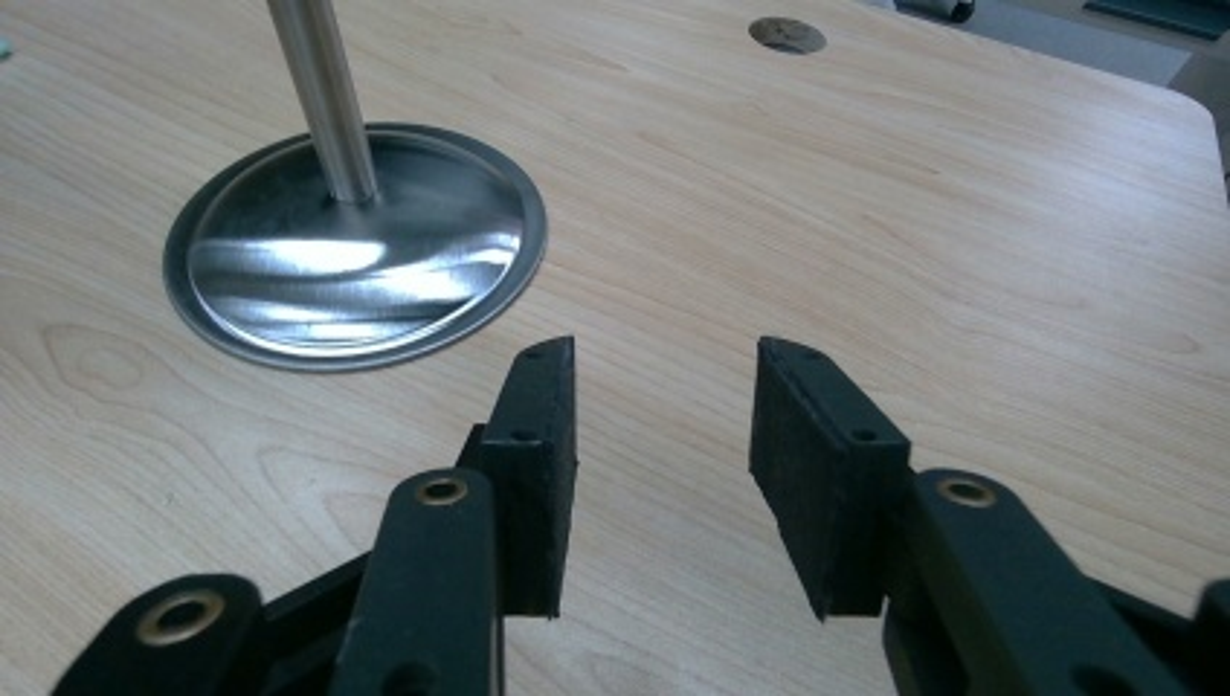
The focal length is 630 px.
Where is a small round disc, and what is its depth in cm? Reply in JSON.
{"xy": [317, 282], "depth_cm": 22.9}
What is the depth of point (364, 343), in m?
0.218
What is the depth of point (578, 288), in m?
0.246
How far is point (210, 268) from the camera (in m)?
0.232
